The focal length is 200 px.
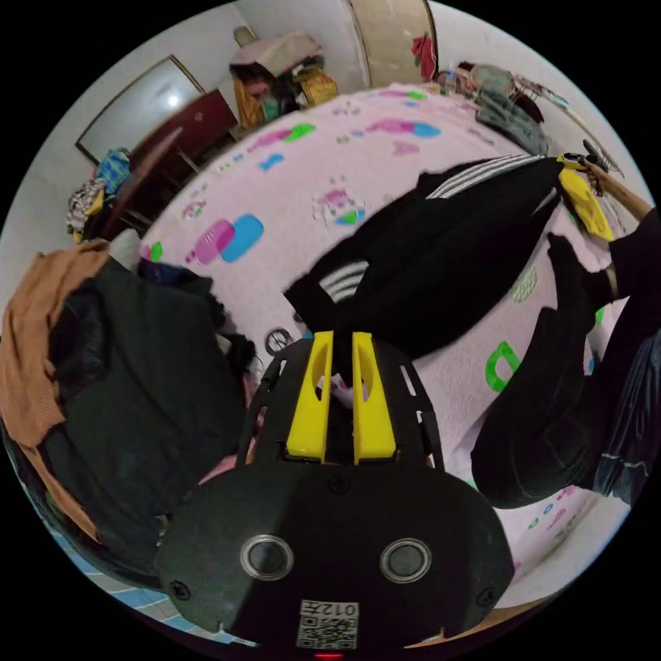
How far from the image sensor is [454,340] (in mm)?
260

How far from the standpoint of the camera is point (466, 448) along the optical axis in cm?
22.8

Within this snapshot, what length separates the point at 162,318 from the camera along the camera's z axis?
0.156m

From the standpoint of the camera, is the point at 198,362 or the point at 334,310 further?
the point at 334,310

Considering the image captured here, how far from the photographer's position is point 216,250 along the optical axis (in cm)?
37.4

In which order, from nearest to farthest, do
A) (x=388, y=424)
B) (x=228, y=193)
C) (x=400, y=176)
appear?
(x=388, y=424) → (x=400, y=176) → (x=228, y=193)

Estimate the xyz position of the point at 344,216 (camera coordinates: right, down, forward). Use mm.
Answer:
(25, -208, 324)

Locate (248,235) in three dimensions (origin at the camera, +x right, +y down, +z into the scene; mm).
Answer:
(-171, -198, 361)

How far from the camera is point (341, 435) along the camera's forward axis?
9.23 inches

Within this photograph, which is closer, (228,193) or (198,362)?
(198,362)

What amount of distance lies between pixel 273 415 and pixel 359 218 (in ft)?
1.146

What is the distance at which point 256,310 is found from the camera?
0.326 metres

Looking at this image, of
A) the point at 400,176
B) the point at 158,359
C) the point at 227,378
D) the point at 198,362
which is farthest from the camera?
the point at 400,176

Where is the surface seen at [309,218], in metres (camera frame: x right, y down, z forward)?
(-0.041, -0.214, 0.338)

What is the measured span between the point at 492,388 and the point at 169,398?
0.414m

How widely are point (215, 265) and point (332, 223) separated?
25.8 centimetres

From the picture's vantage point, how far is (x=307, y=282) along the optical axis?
314 millimetres

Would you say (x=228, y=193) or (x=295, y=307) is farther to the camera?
(x=228, y=193)

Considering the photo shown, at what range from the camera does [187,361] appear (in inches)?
6.25

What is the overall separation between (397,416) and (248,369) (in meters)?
0.295

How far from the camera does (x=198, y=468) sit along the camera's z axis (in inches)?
5.38

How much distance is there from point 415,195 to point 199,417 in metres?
0.462

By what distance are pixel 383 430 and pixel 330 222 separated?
0.352 m
